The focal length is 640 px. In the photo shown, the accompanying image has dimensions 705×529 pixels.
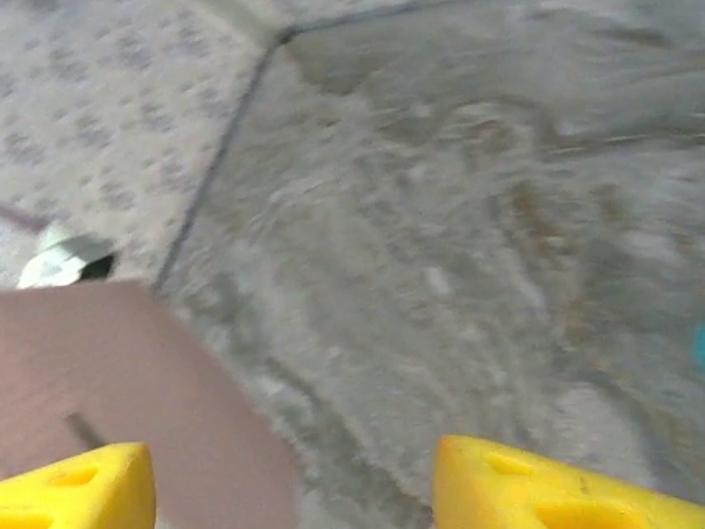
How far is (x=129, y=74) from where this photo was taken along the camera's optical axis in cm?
79.2

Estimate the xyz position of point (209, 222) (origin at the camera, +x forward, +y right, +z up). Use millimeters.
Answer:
(807, -183, 54)

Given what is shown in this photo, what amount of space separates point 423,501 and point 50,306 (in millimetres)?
310

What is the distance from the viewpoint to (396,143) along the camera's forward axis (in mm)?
605

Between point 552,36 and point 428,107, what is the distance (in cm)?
12.3

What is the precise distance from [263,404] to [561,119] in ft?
1.154

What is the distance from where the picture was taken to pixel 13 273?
29.48 inches

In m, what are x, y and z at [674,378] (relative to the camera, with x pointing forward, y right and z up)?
(0.365, 0.171, -0.060)

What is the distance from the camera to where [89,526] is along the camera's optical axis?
66 mm

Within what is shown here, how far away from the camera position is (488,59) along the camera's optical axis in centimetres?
55.9

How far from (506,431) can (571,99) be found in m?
0.243

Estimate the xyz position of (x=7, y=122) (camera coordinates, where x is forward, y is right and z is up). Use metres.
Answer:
(0.712, -0.408, 0.168)

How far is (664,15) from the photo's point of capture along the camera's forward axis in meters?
0.453

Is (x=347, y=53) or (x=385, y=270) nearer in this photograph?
(x=385, y=270)

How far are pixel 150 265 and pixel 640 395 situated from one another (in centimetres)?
65.6

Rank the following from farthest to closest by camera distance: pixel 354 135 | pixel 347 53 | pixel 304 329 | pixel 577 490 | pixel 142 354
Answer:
pixel 347 53
pixel 354 135
pixel 304 329
pixel 142 354
pixel 577 490

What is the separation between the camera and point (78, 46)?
74.6cm

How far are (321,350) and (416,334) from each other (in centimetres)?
10.4

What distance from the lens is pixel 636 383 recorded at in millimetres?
377

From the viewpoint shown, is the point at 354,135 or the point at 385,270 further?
the point at 354,135

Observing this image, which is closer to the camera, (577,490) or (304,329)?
(577,490)

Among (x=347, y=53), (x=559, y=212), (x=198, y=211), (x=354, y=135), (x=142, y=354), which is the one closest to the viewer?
(x=142, y=354)

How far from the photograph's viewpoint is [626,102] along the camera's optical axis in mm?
448
